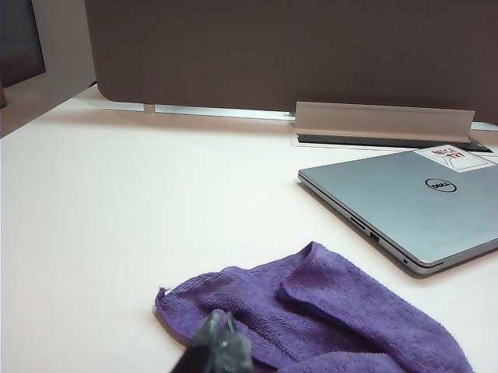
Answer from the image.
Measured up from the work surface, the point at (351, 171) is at 2 centimeters.
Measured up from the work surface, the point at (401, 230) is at 2 centimeters.
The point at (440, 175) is 2 centimeters above the work surface.
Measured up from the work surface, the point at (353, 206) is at 2 centimeters.
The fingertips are 16 centimeters off the work surface.
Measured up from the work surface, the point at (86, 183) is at 0 centimeters.
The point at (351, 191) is 2 centimeters above the work surface.
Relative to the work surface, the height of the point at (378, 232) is 2 centimeters.
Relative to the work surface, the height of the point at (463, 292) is 0 centimeters.
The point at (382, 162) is 2 centimeters above the work surface.
